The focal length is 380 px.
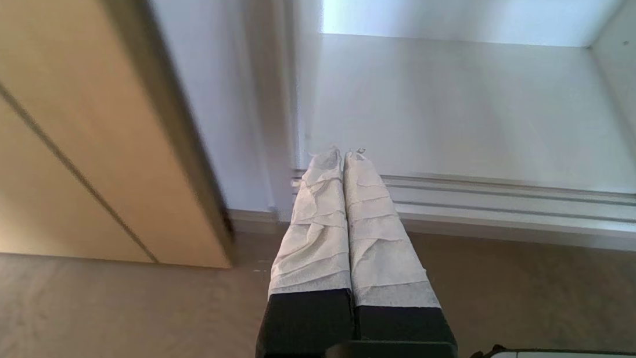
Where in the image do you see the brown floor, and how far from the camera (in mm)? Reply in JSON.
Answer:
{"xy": [75, 315], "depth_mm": 728}

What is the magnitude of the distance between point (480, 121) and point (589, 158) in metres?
0.245

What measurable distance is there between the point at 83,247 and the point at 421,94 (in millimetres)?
850

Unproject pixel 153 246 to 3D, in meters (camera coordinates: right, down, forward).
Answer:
(-0.310, 0.126, 0.697)

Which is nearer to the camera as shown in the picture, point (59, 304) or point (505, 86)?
point (59, 304)

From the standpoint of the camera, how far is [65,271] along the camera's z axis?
2.549 ft

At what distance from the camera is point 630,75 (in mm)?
931

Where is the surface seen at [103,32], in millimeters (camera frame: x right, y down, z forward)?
(-181, -124, 311)

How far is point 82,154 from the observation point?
461 mm

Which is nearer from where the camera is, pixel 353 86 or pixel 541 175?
pixel 541 175

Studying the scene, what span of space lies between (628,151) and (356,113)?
622 mm

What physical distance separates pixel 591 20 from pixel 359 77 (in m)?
0.629

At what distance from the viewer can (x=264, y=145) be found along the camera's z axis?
0.611 metres

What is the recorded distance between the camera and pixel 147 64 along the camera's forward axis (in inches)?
14.44

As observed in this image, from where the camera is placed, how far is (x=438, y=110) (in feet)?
3.139

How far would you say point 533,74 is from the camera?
103.2cm

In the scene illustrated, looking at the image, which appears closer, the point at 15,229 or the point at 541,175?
the point at 15,229

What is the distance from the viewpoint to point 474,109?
3.141 ft
